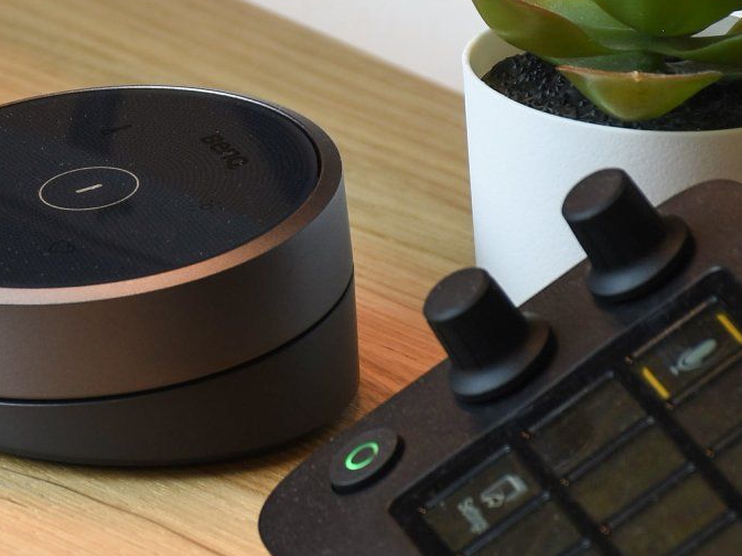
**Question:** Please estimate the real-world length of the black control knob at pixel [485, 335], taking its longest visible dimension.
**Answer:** About 2.2 centimeters, I think.

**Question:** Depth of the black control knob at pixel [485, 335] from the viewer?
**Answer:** It's about 65.5 centimeters away.

